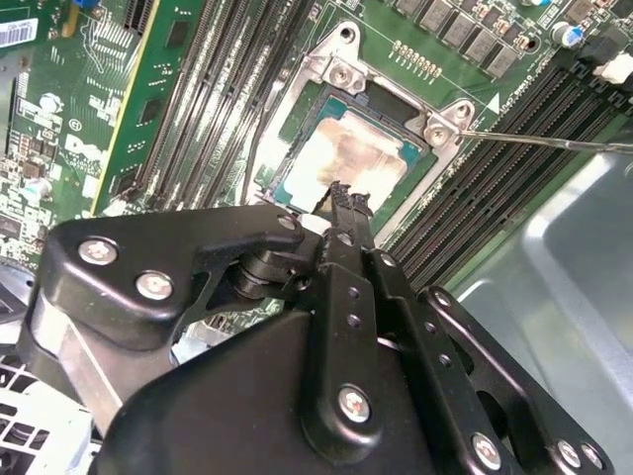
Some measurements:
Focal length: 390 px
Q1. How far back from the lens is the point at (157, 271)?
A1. Somewhere near 72 mm.

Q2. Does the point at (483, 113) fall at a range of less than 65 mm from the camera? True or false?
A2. False.

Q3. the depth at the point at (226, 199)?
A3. Estimated at 185 mm.

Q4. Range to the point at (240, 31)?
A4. Approximately 143 mm.

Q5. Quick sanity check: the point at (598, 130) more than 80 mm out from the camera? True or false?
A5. True.

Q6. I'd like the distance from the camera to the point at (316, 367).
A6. Estimated at 67 mm.

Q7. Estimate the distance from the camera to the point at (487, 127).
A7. Estimated at 163 mm.

